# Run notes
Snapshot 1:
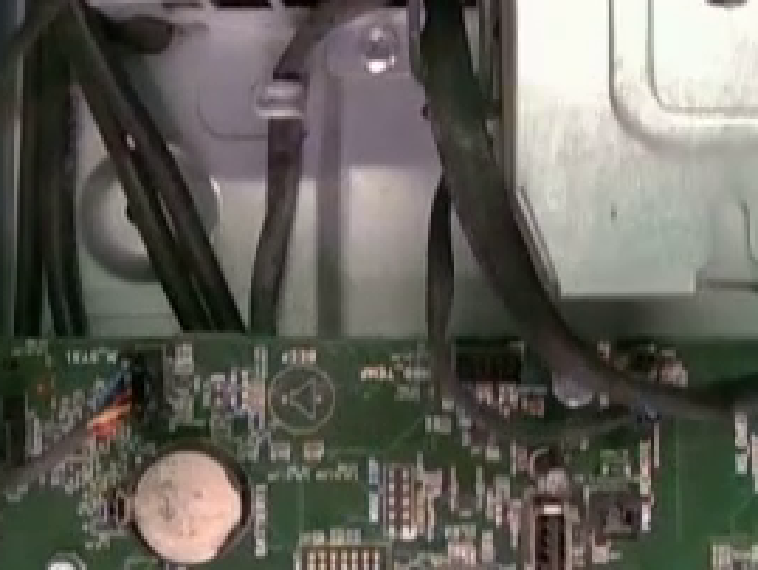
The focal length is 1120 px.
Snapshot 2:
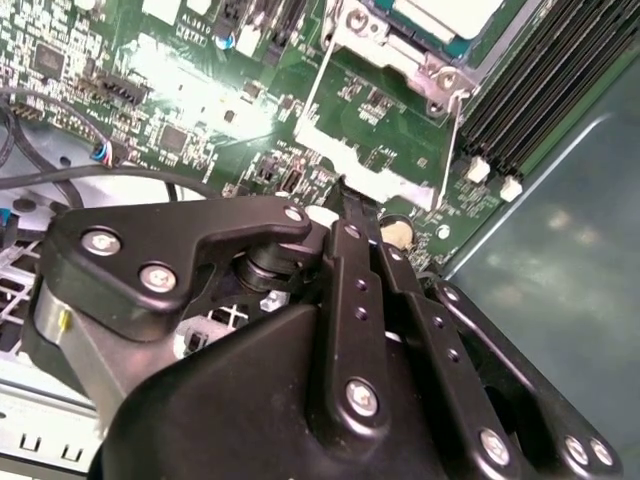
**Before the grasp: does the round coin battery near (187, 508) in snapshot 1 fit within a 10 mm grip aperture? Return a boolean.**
False

